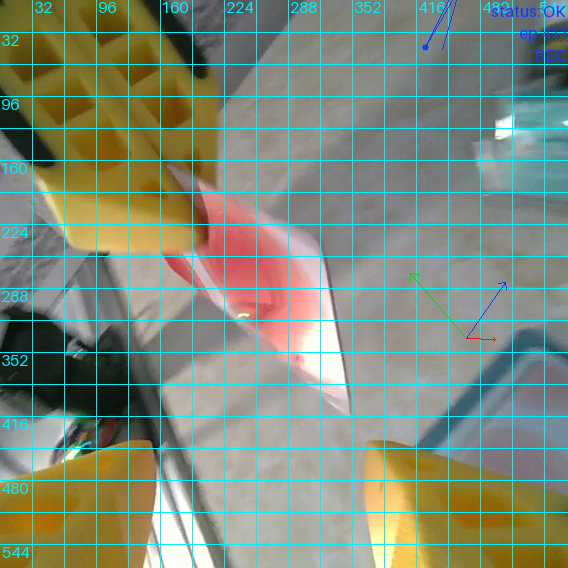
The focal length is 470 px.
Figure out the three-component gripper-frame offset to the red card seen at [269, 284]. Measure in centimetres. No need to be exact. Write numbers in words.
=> zero centimetres right / three centimetres up / three centimetres forward
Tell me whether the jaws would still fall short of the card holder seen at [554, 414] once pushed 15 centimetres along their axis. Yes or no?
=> no
